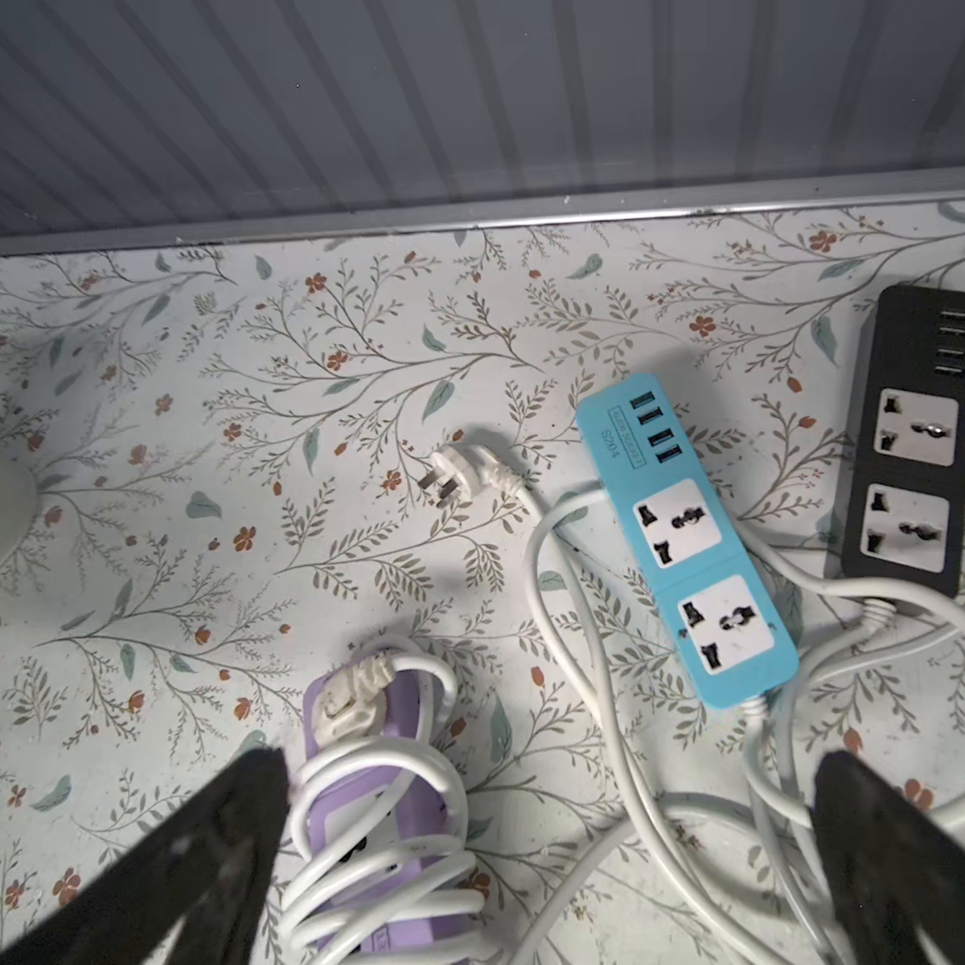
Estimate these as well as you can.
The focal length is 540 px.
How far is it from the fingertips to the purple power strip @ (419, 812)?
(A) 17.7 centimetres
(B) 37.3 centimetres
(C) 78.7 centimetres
(A)
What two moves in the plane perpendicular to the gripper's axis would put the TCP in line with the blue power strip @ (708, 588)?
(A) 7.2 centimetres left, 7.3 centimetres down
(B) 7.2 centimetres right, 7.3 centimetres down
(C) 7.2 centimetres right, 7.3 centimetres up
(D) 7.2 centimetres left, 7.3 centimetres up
(B)
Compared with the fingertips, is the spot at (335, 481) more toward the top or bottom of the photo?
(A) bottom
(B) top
(B)
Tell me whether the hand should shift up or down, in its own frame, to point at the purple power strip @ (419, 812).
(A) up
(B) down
(B)
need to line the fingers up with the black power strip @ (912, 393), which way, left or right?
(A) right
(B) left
(A)
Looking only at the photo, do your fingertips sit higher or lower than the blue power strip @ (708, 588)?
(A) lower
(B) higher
(A)
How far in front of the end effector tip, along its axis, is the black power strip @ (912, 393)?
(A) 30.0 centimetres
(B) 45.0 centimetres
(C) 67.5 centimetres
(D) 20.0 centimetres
(D)
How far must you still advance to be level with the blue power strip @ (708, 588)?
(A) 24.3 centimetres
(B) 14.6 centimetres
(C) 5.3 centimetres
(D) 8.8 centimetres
(B)
